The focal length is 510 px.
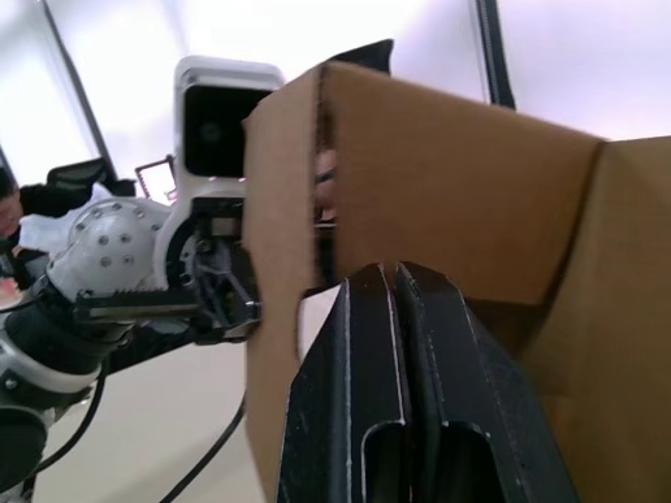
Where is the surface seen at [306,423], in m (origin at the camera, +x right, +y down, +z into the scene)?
(-0.004, 0.021, 0.062)

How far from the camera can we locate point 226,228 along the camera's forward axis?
21.4cm

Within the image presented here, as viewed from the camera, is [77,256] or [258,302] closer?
[258,302]

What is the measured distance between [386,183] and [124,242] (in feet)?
0.711

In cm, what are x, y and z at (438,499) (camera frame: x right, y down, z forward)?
(1.3, 3.1, 6.3)

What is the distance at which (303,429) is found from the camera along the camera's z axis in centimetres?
6.2

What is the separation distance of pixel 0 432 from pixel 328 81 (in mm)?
288

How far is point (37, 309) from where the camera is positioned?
284mm

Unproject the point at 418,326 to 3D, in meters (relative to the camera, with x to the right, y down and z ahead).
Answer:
(0.012, 0.011, 0.072)

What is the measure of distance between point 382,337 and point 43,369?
280 millimetres

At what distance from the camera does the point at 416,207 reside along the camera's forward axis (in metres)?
0.110

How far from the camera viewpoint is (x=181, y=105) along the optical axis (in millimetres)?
211

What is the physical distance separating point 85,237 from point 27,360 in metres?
0.075

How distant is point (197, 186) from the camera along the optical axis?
0.729 feet

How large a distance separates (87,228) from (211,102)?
117mm

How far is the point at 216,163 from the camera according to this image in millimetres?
224

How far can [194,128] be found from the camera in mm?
216

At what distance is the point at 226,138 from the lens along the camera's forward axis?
223 millimetres
